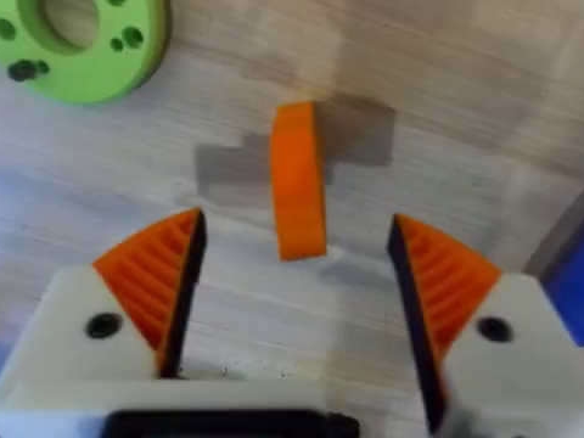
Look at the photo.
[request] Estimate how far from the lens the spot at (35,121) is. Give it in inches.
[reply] ~10.0 in
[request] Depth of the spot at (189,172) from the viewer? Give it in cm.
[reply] ~26.6 cm
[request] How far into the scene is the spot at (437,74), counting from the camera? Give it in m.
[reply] ~0.235 m
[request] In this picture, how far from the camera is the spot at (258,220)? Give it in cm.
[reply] ~28.1 cm
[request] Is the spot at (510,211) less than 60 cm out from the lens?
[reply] yes
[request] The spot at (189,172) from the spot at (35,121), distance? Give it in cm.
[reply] ~9.0 cm
